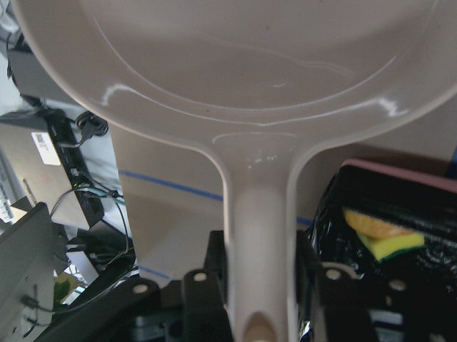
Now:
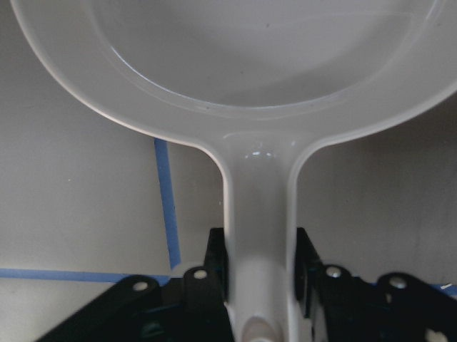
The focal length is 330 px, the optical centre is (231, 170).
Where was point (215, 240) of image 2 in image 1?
on the gripper
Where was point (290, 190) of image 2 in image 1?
moved
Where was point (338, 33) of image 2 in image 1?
out of view
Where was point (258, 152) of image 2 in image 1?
moved
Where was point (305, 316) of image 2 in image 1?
on the gripper
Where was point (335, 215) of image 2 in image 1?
hidden
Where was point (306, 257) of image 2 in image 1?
on the gripper
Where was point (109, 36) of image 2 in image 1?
out of view
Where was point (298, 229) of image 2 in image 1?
on the gripper
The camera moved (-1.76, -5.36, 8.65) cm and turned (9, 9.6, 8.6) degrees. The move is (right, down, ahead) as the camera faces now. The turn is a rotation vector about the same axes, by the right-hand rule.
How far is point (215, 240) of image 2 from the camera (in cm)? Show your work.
Same point in image 1: it moves with the camera, so can't triangulate
Estimated depth ~ 13.8 cm
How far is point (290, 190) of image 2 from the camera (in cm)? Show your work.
Same point in image 1: it moved, so can't triangulate
Estimated depth ~ 13.6 cm
